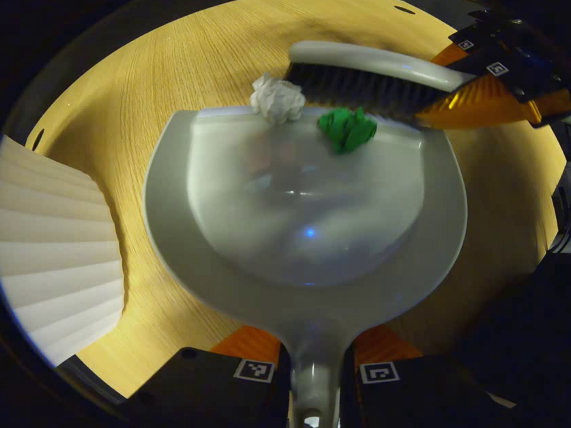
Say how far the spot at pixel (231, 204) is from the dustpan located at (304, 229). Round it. 5 cm
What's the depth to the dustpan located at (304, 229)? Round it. 14 cm
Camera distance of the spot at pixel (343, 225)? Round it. 13 cm
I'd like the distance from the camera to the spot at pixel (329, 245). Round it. 13 cm
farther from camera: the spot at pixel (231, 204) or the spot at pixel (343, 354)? the spot at pixel (231, 204)
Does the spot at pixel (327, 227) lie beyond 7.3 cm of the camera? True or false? true
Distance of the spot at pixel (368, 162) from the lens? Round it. 13 cm
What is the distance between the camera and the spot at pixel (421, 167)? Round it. 13 cm
